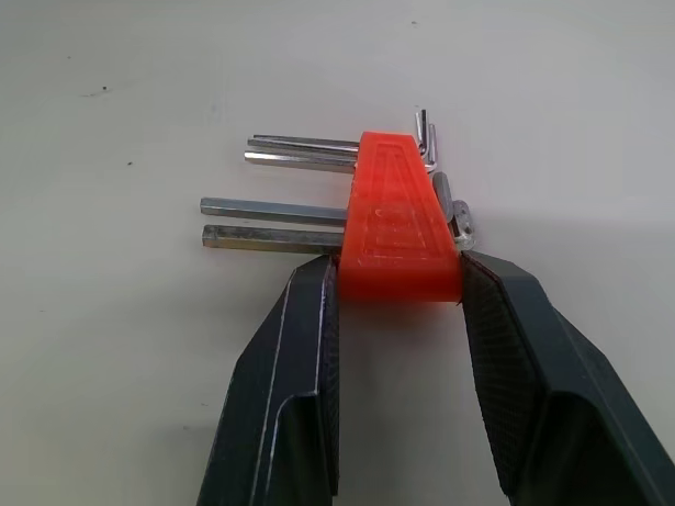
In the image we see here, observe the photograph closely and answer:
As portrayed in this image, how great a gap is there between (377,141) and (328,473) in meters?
0.09

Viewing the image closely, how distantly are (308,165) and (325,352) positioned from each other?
70mm

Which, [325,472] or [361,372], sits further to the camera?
[361,372]

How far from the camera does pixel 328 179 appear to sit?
0.12 metres

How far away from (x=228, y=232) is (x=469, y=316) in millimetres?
59

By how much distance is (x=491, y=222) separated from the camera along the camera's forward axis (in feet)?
0.41

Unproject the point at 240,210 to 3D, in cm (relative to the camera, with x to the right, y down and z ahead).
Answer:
(-2.4, -1.1, 11.0)

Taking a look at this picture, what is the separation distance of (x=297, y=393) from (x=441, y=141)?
0.10m

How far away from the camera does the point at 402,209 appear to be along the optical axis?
10.1 centimetres

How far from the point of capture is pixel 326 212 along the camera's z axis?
116 mm

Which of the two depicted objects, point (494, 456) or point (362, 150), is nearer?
point (494, 456)

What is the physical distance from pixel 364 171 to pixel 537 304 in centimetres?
5.6

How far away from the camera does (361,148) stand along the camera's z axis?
0.12 m

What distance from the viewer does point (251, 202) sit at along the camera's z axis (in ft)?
0.37

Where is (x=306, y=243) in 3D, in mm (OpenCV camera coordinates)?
(-8, -2, 109)

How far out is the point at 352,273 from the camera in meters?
0.09

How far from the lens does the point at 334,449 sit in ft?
0.23

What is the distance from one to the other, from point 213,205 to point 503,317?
2.88 inches

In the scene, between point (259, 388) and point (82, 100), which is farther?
point (82, 100)

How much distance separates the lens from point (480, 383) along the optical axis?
0.263 feet

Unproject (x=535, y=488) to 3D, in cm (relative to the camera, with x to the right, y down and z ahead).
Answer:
(3.0, 3.5, 6.4)
